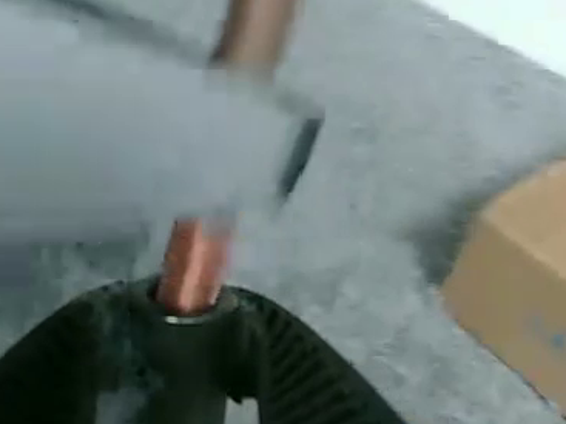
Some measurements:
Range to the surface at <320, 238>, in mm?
315 mm
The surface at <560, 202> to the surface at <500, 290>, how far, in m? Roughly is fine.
0.08 m
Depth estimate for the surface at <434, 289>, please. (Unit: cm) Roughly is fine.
30 cm
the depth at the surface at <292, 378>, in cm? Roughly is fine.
11 cm
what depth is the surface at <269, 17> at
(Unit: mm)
107 mm
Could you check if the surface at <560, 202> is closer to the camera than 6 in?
no
